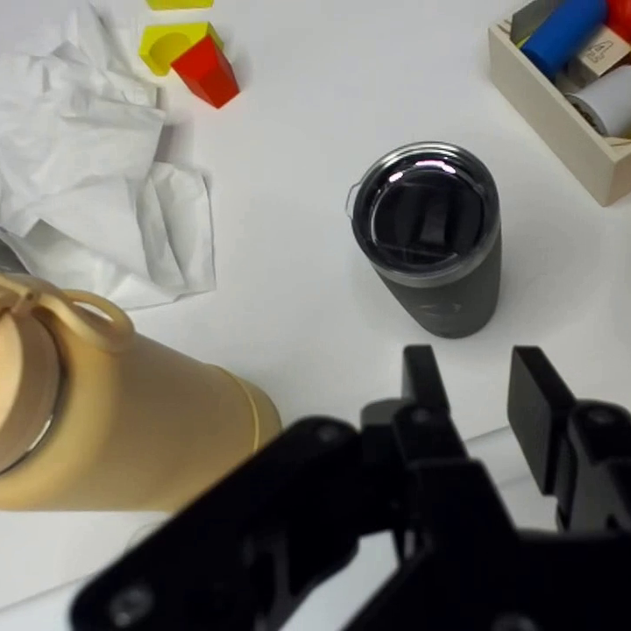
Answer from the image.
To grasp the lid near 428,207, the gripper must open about seven centimetres.
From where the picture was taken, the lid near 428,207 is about thirty-one centimetres away.
